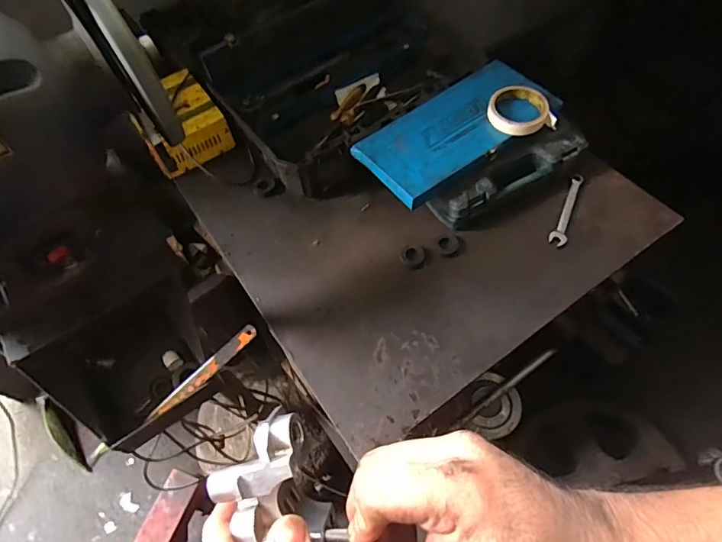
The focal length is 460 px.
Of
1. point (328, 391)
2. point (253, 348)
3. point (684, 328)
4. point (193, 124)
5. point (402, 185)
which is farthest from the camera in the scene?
point (684, 328)

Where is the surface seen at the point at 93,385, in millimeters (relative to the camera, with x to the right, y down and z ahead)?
(-256, 110, 441)

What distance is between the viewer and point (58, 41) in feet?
1.063

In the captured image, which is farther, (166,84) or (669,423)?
(669,423)

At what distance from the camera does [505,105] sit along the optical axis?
749mm

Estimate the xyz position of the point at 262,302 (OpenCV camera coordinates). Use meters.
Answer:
(-0.148, 0.047, 0.686)

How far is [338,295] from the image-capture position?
690 millimetres

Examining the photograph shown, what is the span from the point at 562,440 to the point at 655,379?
13.95 inches

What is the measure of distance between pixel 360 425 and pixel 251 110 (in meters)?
0.590

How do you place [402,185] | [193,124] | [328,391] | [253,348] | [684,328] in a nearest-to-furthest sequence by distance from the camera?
[328,391] < [402,185] < [193,124] < [253,348] < [684,328]

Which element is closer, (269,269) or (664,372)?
(269,269)

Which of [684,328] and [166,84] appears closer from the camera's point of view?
[166,84]

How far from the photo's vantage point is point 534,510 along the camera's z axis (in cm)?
20.3

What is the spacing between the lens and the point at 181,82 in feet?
2.824

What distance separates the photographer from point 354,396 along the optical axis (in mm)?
618

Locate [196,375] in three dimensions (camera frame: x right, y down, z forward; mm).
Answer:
(-145, 93, 405)

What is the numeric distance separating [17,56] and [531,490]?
1.281 feet

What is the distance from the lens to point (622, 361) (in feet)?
4.187

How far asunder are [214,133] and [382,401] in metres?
0.557

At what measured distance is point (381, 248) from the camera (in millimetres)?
729

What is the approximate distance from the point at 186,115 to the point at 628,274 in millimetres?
1273

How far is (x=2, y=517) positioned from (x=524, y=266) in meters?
1.755

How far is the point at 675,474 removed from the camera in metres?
1.235
